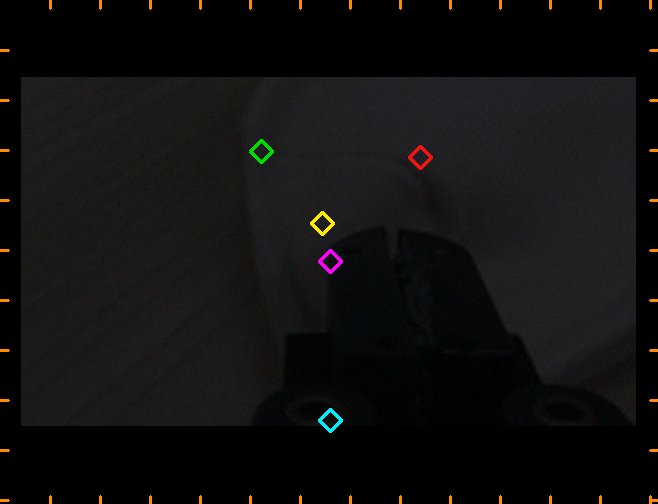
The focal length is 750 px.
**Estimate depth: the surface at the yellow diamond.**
approximately 0.105 m

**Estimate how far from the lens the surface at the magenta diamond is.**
approximately 0.093 m

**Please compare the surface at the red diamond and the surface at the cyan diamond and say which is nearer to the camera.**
the surface at the cyan diamond

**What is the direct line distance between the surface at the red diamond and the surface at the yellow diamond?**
approximately 0.018 m

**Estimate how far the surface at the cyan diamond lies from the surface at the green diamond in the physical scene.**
approximately 0.056 m

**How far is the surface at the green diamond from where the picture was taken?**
approximately 0.115 m

